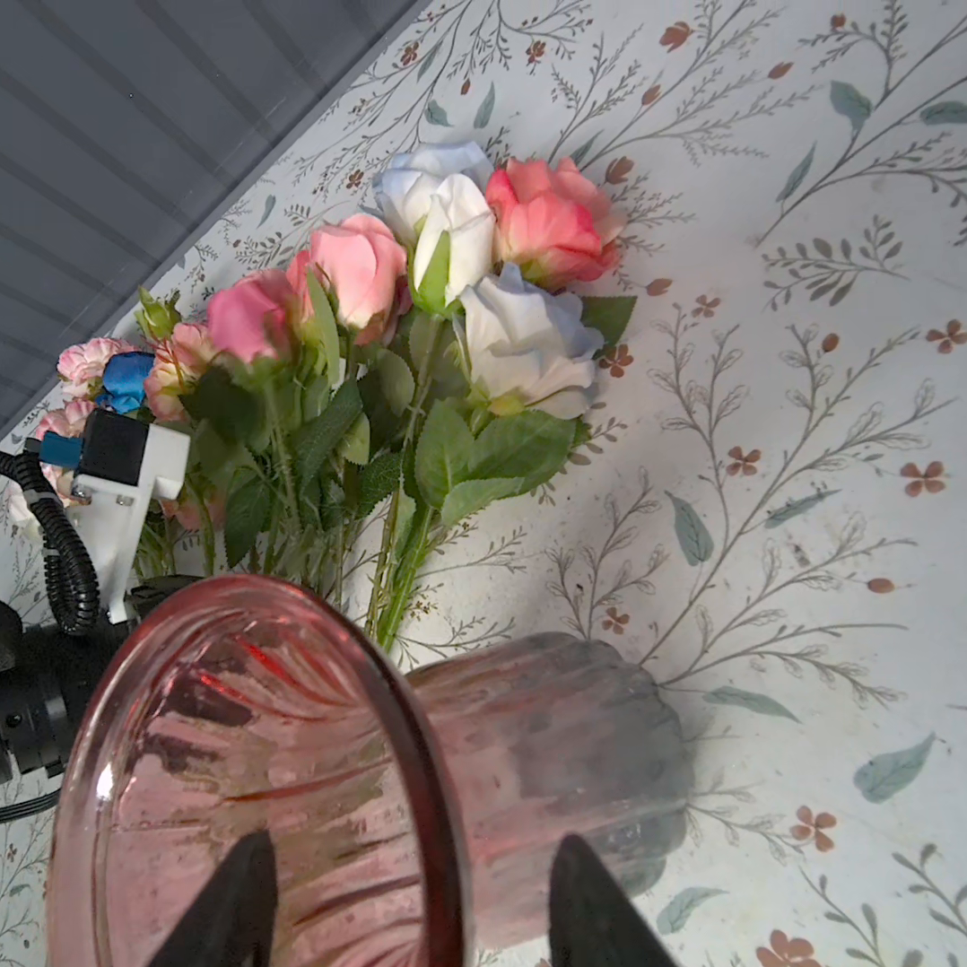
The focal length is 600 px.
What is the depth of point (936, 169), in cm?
25.2
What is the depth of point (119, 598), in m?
0.275
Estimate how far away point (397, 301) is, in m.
0.339
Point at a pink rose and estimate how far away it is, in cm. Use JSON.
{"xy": [560, 226], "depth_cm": 28.2}
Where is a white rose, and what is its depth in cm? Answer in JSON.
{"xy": [529, 342], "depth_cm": 27.2}
